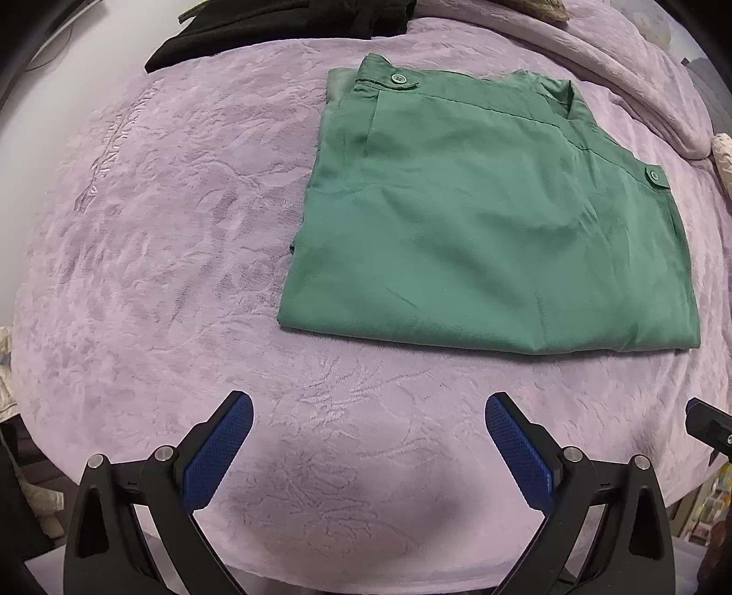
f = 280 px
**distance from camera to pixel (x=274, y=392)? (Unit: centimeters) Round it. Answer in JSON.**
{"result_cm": 18}

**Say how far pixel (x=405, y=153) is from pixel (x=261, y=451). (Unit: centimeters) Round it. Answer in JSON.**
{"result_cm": 27}

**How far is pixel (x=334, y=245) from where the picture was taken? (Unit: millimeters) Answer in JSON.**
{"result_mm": 191}

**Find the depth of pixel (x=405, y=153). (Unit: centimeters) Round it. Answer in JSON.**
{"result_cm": 21}

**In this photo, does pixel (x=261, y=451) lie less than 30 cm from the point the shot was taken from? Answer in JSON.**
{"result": true}

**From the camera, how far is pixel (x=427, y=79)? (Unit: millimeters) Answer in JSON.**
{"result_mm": 223}

